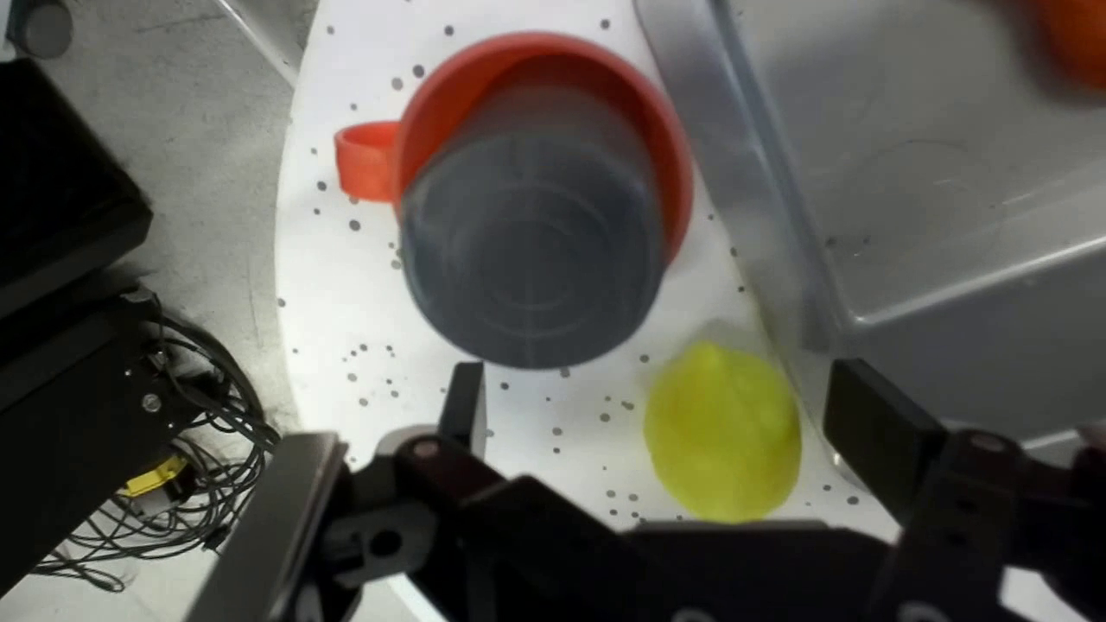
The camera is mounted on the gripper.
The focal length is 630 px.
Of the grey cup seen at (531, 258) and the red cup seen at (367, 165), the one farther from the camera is the red cup.
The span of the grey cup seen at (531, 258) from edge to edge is 4.0 cm.
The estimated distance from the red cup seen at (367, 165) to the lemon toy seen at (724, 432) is 10.0 cm.
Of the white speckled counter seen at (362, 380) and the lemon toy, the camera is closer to the lemon toy.
